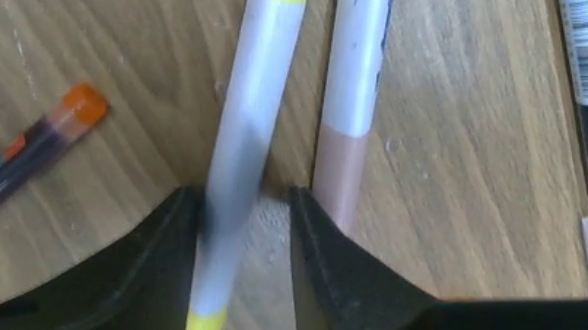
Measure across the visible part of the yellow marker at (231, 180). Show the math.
Actual size ≈ 1.3 cm
Edge pixels: (209, 175), (259, 188)
Apparent size = √((259 − 209)² + (188 − 175)²) = 52 px
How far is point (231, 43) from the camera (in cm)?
13.8
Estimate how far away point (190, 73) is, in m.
0.14
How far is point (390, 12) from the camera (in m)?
0.13
